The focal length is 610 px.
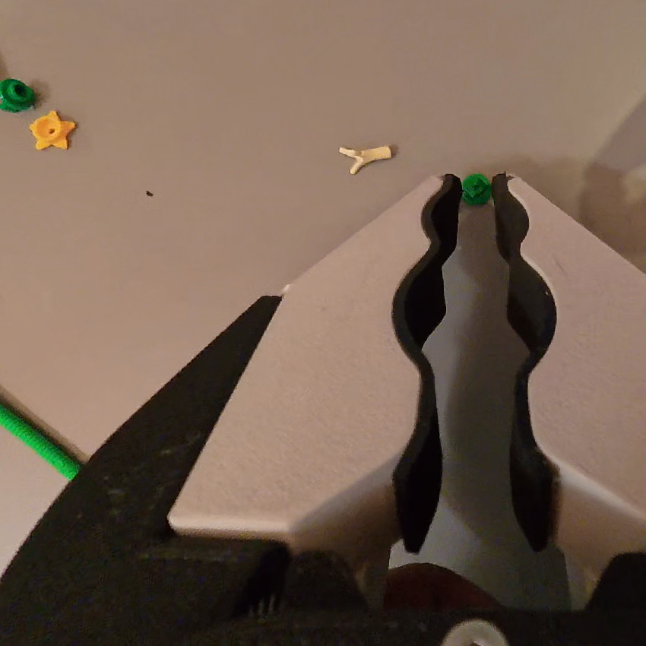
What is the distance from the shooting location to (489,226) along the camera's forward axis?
0.152m

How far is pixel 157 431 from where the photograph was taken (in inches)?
3.32

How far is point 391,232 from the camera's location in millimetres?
110

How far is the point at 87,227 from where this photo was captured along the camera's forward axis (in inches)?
6.68

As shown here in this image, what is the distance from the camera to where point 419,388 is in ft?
0.265

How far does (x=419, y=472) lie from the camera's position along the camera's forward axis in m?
0.074

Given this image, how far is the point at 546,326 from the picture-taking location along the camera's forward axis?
0.091m

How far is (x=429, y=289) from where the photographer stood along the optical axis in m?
0.101
